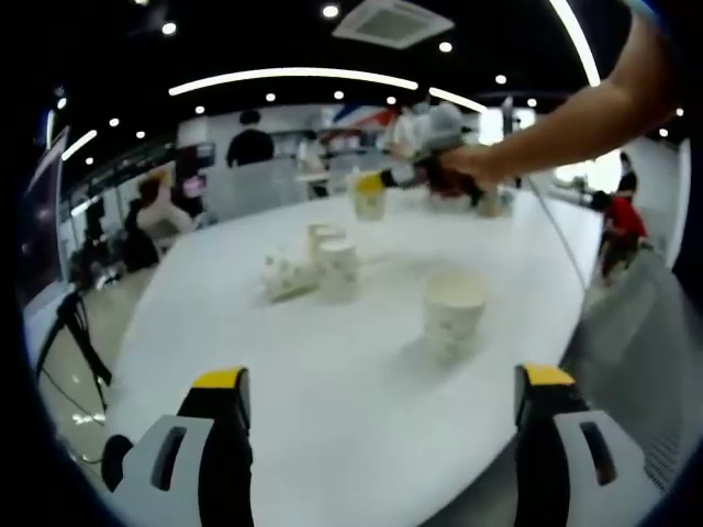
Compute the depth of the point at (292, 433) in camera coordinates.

I'd say 16.3 centimeters.

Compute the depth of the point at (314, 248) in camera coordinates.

I'd say 37.2 centimeters.

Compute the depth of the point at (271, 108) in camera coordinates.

I'd say 382.5 centimeters.

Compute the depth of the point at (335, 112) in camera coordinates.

I'd say 460.7 centimeters.

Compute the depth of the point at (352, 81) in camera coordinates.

I'd say 431.3 centimeters.

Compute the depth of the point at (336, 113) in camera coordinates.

I'd say 463.6 centimeters.

